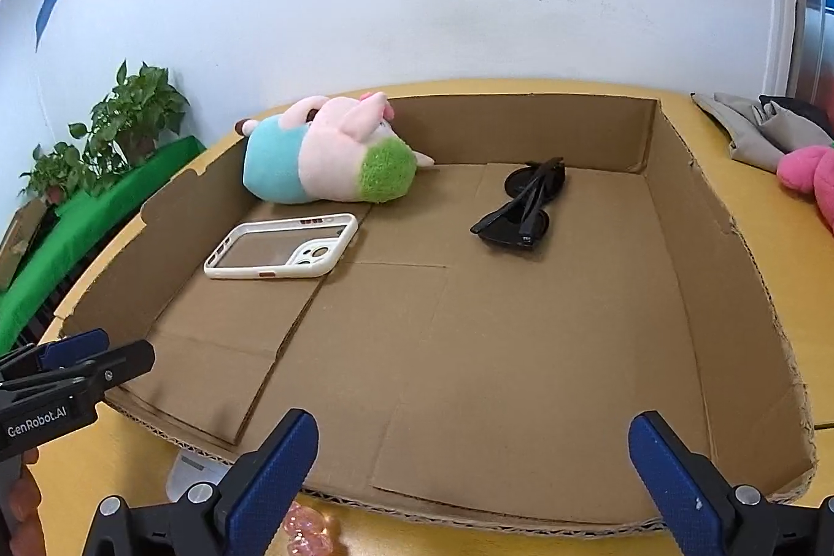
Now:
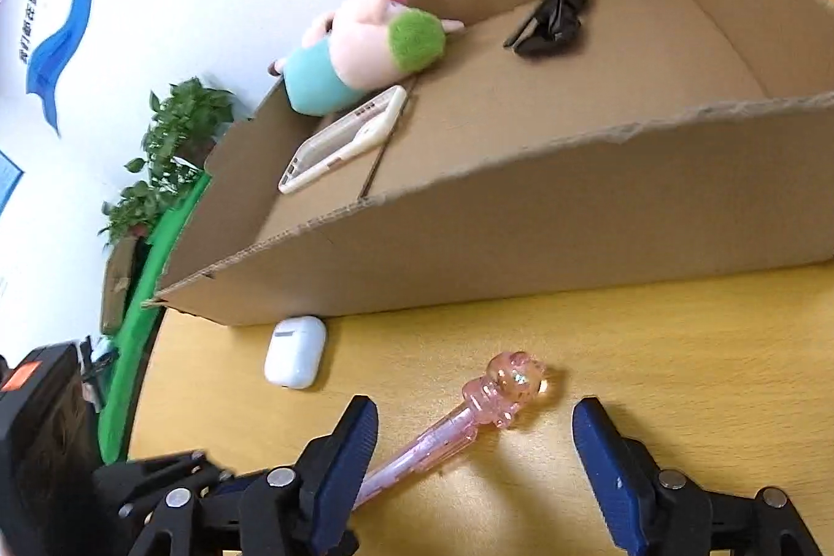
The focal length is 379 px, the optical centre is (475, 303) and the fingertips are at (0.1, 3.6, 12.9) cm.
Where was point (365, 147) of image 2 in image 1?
[301, 274]
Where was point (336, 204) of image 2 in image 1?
[253, 329]
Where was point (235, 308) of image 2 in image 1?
[122, 401]
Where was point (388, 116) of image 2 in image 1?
[333, 251]
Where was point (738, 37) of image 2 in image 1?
[692, 291]
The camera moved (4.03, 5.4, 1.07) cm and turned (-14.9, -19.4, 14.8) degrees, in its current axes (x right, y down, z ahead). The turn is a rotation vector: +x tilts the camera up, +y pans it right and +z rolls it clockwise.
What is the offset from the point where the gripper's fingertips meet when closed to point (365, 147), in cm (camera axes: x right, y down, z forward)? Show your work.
Match in image 1: (301, 274)
Lens distortion: too large to triangulate
Depth by eye ≈ 28.4 cm
Right of the camera ≈ -9.0 cm
Down from the camera ≈ -12.8 cm
From the fingertips = (right, down, depth) − fingertips = (-9.0, -12.8, 28.4) − (0.1, 3.6, 12.9) = (-9.1, -16.4, 15.5) cm
Would the fingertips close on that exact spot? no
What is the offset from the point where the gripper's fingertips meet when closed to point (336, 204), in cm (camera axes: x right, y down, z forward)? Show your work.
Match in image 1: (253, 329)
Lens distortion: too large to triangulate
Depth by eye ≈ 27.5 cm
Right of the camera ≈ -10.8 cm
Down from the camera ≈ -7.7 cm
From the fingertips = (right, down, depth) − fingertips = (-10.8, -7.7, 27.5) − (0.1, 3.6, 12.9) = (-10.9, -11.3, 14.6) cm
Would the fingertips close on that exact spot? no
